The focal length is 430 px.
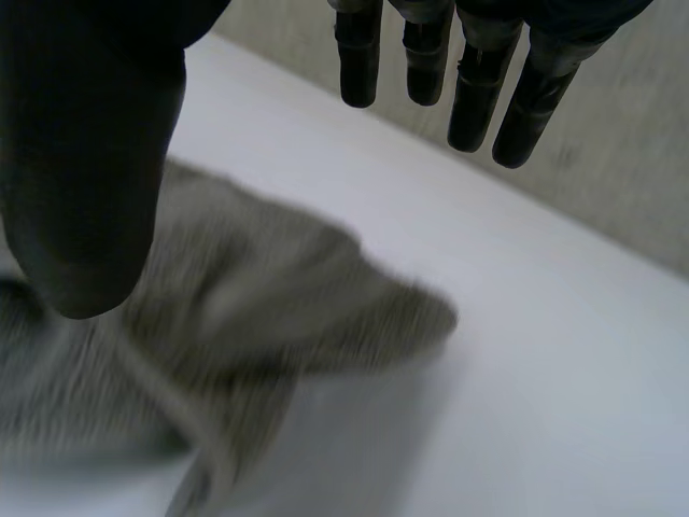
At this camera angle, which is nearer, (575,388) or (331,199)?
(575,388)

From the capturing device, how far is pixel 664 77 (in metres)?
0.489

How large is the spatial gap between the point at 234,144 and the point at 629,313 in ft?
1.649

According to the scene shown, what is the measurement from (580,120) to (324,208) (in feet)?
1.183

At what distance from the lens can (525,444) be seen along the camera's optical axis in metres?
0.313

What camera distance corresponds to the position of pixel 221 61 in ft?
2.365

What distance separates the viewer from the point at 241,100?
0.632 metres

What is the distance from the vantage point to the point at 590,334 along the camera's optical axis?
0.422 meters

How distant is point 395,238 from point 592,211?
0.307 metres

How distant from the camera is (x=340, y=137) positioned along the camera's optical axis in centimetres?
61.4

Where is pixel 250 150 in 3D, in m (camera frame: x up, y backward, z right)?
(0.133, -0.537, -0.115)

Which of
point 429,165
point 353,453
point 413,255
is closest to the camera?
point 353,453

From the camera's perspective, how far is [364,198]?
1.670 ft

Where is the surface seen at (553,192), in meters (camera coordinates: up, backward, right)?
(0.088, -0.595, 0.300)

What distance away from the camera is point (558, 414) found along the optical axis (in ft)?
1.119

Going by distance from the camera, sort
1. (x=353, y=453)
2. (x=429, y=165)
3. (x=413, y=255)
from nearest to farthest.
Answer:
(x=353, y=453) → (x=413, y=255) → (x=429, y=165)

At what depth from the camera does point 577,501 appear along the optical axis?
0.946 ft

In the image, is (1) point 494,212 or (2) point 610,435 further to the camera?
(1) point 494,212

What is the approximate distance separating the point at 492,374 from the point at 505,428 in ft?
0.157

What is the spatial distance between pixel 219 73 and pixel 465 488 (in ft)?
2.187

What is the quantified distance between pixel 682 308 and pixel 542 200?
212mm

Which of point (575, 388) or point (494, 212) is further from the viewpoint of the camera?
point (494, 212)

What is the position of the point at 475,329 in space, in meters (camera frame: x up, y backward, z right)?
(-0.069, -0.392, 0.124)
